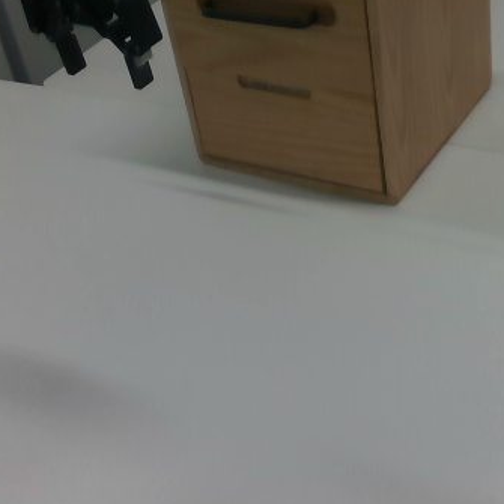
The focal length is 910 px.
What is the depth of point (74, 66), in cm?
90.9
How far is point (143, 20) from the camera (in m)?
0.815
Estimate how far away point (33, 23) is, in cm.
88.6
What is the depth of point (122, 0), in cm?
79.3
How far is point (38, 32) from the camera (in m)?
0.891
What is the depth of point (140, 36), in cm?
81.4
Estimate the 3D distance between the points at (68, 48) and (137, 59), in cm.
10.0
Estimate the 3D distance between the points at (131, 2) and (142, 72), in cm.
7.4
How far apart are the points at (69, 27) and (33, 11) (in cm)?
3.7
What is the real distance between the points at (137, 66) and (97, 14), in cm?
6.0
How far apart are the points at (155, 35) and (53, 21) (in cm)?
10.7
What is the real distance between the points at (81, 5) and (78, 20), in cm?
2.9
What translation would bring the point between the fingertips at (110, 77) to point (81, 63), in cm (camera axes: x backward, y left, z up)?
-2.4, 3.4, 1.6
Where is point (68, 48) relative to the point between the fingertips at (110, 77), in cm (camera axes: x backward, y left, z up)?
-0.5, 4.3, 2.9
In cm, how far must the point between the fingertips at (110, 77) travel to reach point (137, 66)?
5.8
